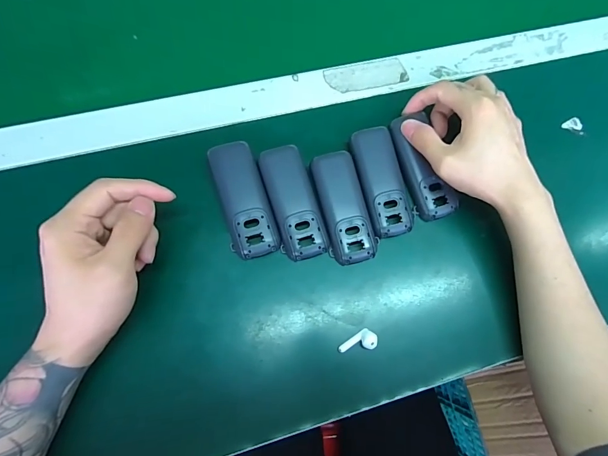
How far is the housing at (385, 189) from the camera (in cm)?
36.2
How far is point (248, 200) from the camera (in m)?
0.332
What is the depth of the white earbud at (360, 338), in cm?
33.8
